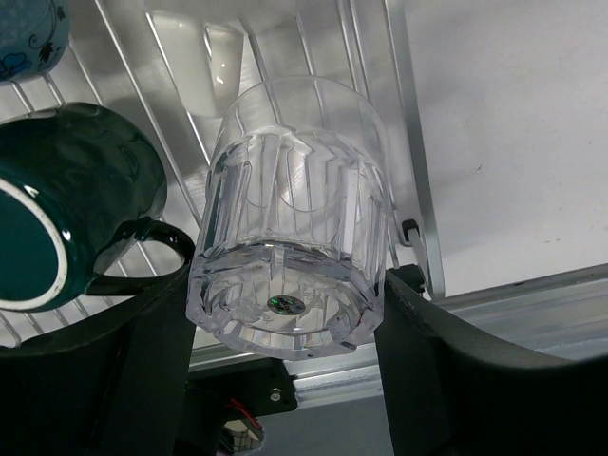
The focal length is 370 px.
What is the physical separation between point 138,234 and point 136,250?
0.114m

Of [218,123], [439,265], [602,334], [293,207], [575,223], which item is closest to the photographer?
[293,207]

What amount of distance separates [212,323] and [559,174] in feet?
0.876

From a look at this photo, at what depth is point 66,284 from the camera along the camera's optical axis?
16.2 centimetres

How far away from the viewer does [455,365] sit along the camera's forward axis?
0.066 metres

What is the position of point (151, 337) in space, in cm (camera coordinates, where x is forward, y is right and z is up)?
(9.5, -3.9, -2.7)

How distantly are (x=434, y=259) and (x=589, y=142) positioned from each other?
0.163m

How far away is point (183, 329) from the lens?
0.120m

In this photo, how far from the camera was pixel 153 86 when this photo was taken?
0.813 feet

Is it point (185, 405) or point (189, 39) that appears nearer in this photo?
point (189, 39)

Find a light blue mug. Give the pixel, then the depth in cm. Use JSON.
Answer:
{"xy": [28, 32], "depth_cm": 16.7}

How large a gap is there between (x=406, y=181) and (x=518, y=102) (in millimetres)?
88

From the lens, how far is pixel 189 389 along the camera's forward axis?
35.8cm

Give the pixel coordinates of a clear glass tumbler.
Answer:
(294, 209)

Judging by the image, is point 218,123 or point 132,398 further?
point 218,123

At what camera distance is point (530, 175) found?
0.873 feet

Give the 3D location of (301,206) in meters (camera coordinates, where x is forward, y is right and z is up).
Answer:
(0.114, 0.000, 0.007)

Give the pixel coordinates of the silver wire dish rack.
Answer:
(410, 142)

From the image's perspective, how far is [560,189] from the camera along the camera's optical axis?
0.887 feet

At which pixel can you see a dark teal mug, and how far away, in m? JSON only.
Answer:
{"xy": [66, 218], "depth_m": 0.151}

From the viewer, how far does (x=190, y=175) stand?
276mm
